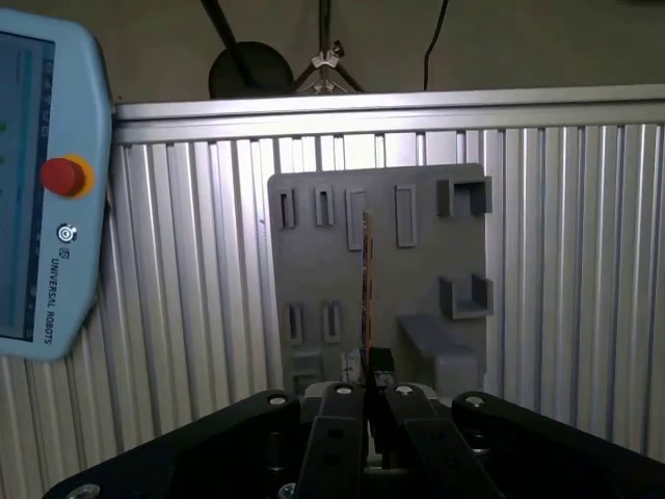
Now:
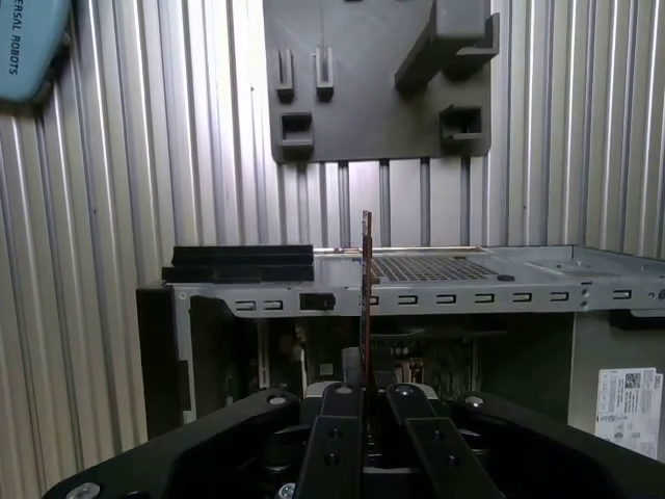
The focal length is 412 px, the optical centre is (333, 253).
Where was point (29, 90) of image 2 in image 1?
[62, 351]
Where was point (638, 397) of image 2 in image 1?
out of view
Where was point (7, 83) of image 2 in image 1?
[43, 351]
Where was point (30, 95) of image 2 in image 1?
[63, 353]
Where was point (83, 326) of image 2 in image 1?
out of view
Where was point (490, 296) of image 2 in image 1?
out of view
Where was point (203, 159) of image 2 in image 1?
[220, 390]
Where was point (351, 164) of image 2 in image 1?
hidden
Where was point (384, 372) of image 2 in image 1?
on the gripper
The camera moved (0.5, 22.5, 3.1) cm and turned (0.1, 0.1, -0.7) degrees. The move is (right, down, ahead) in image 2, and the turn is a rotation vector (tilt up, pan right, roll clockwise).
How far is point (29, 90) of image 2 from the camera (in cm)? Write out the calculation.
In image 1: (62, 351)
Lens distortion: small
With the camera's turn undone = (62, 351) rotated by (-0.1, -0.1, 0.7) degrees = (60, 349)
Shift in y = 349 - 90 = 259 px
Pixels from centre = 349 - 253 = 96 px
Depth = (focal length × move down - pixels from centre × move ahead) / shift = (412 × 22.5 - 96 × 3.1) / 259 = (9270 - 297.6) / 259 = 8972.4 / 259 = 34.6 cm
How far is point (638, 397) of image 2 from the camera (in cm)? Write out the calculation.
In image 1: out of view, so can't triangulate
Estimated depth ≈ 26.2 cm
